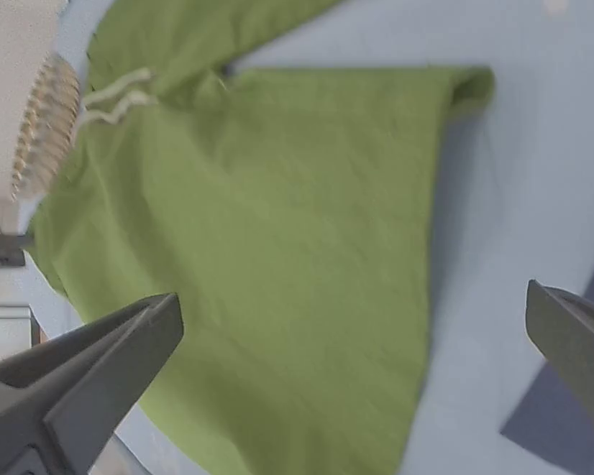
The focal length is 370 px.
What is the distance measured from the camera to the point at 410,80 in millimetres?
121

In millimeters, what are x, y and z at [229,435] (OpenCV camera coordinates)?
(-36, 104, 195)

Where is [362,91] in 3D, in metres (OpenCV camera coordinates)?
(0.025, -0.056, 0.135)

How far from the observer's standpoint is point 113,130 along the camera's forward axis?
0.352 metres

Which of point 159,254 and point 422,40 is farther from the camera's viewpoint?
point 159,254

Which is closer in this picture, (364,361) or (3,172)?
(364,361)

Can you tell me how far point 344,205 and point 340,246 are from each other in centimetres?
2.3

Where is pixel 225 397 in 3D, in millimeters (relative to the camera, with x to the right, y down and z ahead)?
(-41, 91, 215)

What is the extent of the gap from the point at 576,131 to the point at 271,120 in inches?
5.32

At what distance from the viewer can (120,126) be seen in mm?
339

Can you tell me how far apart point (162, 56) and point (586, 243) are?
34.6 cm

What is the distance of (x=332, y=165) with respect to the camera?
0.477ft

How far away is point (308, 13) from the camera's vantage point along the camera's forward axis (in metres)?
0.187

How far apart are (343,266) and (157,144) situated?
0.623 feet

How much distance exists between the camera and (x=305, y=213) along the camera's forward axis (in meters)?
0.162

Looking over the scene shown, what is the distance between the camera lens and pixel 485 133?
0.128 m

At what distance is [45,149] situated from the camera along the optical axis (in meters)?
0.520

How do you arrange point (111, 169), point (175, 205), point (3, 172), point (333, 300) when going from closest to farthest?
point (333, 300), point (175, 205), point (111, 169), point (3, 172)

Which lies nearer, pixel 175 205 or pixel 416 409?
pixel 416 409

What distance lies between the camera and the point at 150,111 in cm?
28.8

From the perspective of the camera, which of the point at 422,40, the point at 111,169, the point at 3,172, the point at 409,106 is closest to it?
the point at 409,106

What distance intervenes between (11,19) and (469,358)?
2.928m

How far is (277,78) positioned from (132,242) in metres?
0.185
